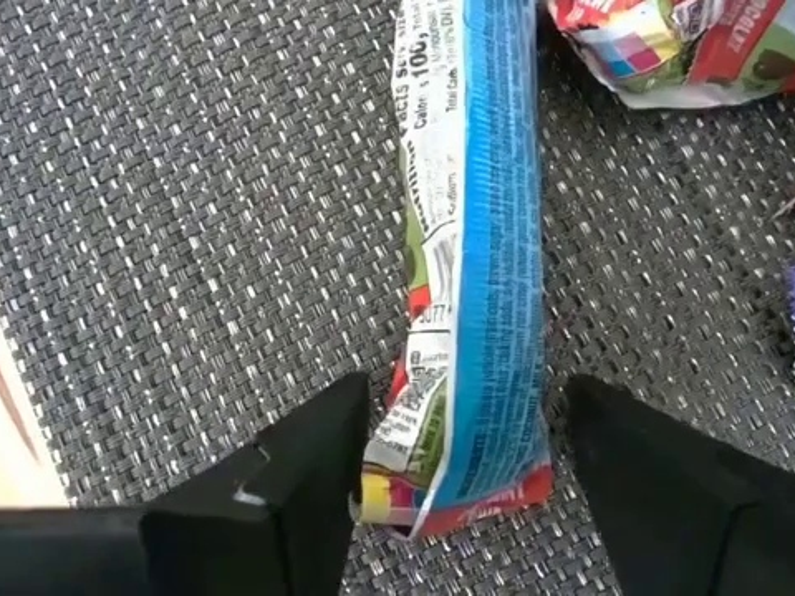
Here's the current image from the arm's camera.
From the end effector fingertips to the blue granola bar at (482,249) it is 3.6 centimetres.
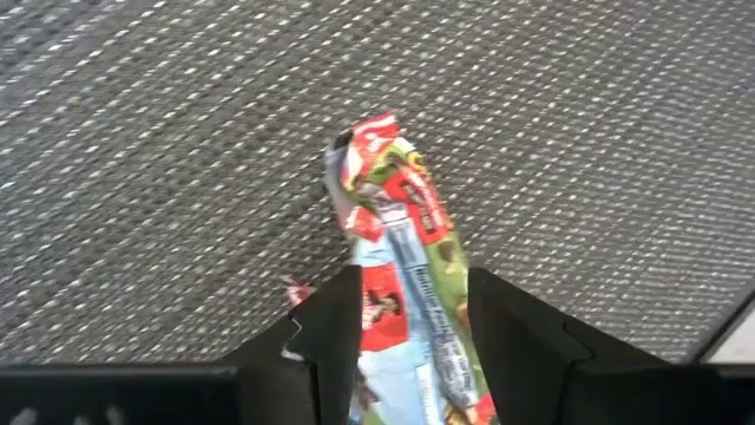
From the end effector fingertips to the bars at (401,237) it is 3.2 centimetres.
